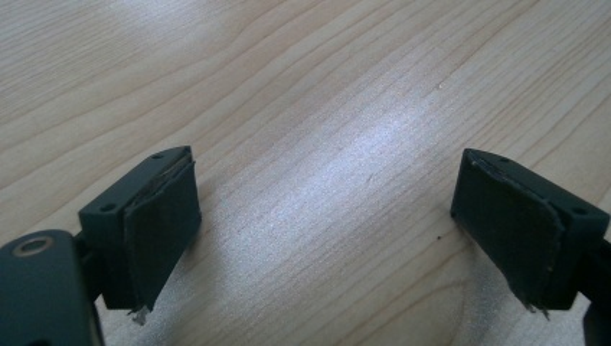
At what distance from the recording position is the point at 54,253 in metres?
0.059

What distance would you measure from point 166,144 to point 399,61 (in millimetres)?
99

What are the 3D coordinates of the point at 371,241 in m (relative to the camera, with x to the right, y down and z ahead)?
(0.021, 0.022, 0.101)

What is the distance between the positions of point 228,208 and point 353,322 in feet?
0.174

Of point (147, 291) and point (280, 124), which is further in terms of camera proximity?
point (280, 124)

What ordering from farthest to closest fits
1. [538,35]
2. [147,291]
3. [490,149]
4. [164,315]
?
1. [538,35]
2. [490,149]
3. [164,315]
4. [147,291]

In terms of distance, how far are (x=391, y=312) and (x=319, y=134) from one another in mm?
64

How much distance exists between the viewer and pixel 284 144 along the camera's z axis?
114 millimetres

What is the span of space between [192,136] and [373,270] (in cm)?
7.9

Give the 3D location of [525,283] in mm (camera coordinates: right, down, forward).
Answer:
(49, 25, 70)

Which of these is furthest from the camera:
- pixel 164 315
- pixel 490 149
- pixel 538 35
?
pixel 538 35

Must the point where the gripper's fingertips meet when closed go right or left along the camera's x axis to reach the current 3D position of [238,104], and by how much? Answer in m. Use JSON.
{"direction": "left", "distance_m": 0.036}

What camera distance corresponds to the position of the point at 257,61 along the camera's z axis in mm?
129

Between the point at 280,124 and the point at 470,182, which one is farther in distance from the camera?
the point at 280,124

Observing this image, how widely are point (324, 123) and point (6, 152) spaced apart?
11.5 centimetres

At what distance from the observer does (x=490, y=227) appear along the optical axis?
0.262 feet

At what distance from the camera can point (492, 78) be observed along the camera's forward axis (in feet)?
0.421

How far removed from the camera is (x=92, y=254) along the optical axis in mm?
62

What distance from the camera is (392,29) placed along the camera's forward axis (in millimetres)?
138

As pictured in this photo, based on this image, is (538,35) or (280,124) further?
(538,35)

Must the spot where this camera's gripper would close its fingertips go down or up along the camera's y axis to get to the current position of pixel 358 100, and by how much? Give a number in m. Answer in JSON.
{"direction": "up", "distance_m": 0.031}

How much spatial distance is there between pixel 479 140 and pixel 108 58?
151 millimetres

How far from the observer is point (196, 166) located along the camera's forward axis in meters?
0.110

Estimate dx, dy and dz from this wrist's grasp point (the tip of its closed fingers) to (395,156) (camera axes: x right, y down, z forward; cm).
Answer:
(2.3, -0.8, 0.2)

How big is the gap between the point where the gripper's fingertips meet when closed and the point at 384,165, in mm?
19

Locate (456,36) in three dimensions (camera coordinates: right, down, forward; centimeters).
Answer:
(6.6, -6.0, 13.7)

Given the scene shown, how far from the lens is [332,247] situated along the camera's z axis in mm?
100
